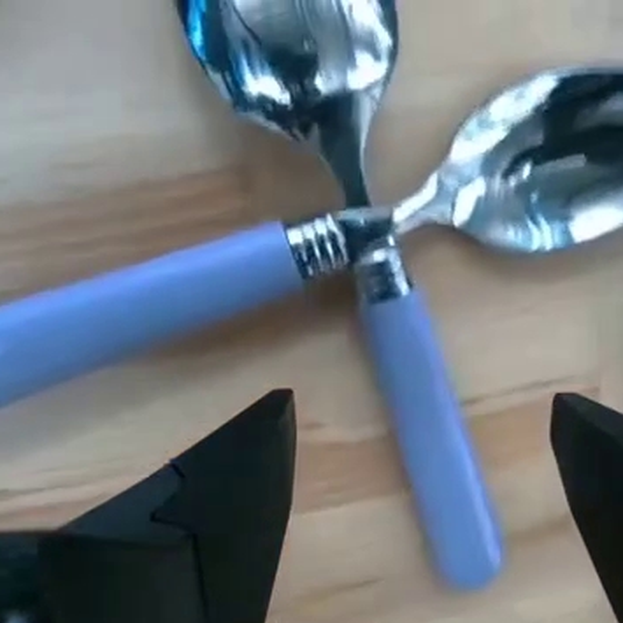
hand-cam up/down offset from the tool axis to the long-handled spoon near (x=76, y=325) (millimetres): 19 up
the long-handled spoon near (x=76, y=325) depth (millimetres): 100
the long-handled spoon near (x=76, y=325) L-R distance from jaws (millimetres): 65 to the left
